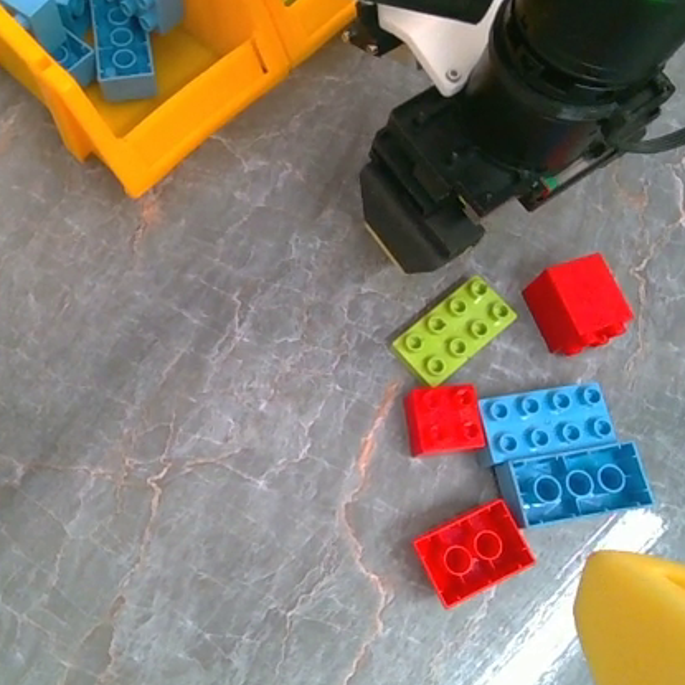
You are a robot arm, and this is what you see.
Prompt: Suppose a toy car drives from the blue brick at (593, 481) straight to the photo's right side. Does it have to cross the middle of the photo?
Response: no

Prompt: If you rotated the image a full 360 degrees, which side of the blue brick at (593, 481) would the red lego brick at (472, 552) be on, left or right?
Response: left

Prompt: If the centre marker had to be moved to sit on the red lego brick at (472, 552), should the marker go right or left?
Response: right

